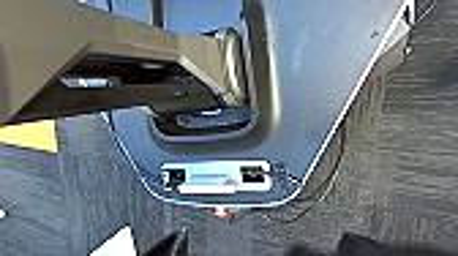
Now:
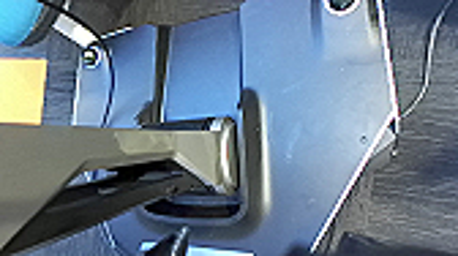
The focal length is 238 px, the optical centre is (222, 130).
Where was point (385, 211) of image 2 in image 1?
[396, 121]
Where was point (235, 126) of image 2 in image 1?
[240, 38]
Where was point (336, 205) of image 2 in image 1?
[344, 107]
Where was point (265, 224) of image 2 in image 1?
[276, 133]
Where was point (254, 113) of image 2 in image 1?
[259, 23]
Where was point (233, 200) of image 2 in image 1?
[243, 116]
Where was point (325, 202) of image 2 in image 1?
[334, 104]
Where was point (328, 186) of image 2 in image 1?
[337, 88]
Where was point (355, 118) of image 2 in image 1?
[366, 12]
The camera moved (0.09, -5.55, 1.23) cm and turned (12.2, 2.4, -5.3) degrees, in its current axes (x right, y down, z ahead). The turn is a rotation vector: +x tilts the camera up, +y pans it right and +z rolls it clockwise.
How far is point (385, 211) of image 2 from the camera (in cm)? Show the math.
Same point in image 1: (396, 121)
Lens distortion: small
With the camera's turn undone = (396, 121) rotated by (-12.2, -2.4, 5.3) degrees = (382, 187)
Shift in y = 187 - 211 = -24 px
Pixels from centre = 187 - 130 = 57 px
Depth = (focal length * move down - pixels from centre * move ahead) / shift = (238 * (-5.55) - 57 * 1.23) / (-24) = (-1320.9 - 70.11) / (-24) = -1391.01 / (-24) = 58.0 cm
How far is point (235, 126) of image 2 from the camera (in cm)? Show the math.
Same point in image 1: (240, 38)
Lens distortion: small
With the camera's turn undone = (240, 38) rotated by (-12.2, -2.4, 5.3) degrees = (235, 94)
Shift in y = 94 - 126 = -32 px
Pixels from centre = 94 - 130 = -36 px
Depth = (focal length * move down - pixels from centre * move ahead) / shift = (238 * (-5.55) - (-36) * 1.23) / (-32) = (-1320.9 - (-44.28)) / (-32) = -1276.62 / (-32) = 39.9 cm
